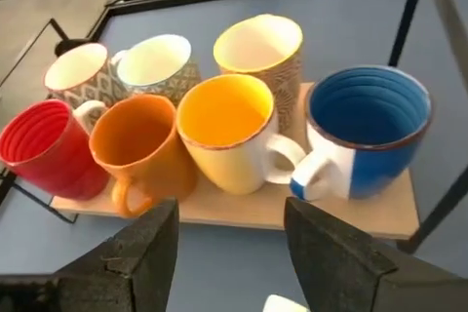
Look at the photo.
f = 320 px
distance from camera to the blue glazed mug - 26 cm.
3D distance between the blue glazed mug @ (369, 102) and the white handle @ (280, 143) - 9 cm.
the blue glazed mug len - 11 cm.
